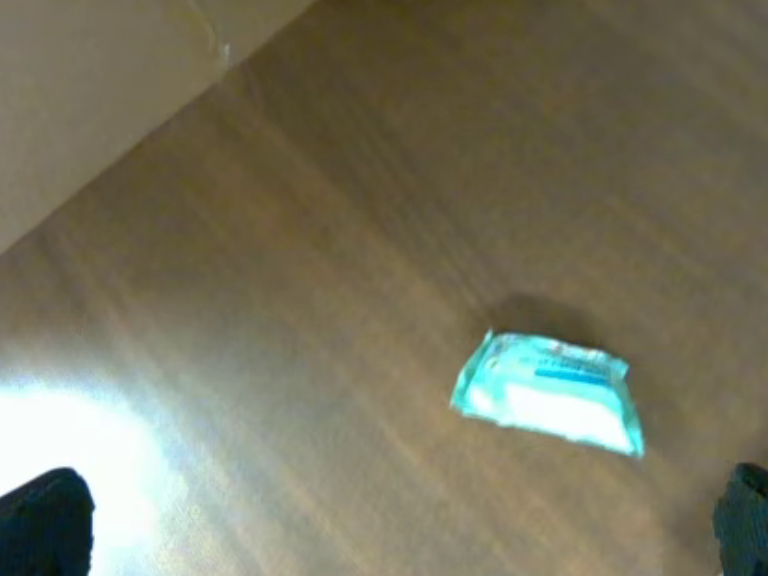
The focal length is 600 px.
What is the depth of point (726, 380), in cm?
42.6
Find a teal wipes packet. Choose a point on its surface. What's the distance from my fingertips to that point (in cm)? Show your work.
Where the fingertips would meet: at (421, 501), depth ≈ 9.5 cm
Teal wipes packet: at (543, 386), depth ≈ 38.9 cm
Forward = object depth − fingertip depth = 38.9 − 9.5 = 29.4 cm
Right of the fingertips ≈ 7.6 cm
Down from the fingertips ≈ 2.9 cm
Distance = √(forward² + right² + down²) = √(29.4² + 7.6² + 2.9²) = 30.5 cm
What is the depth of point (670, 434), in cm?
41.9
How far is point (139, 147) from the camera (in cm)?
53.1
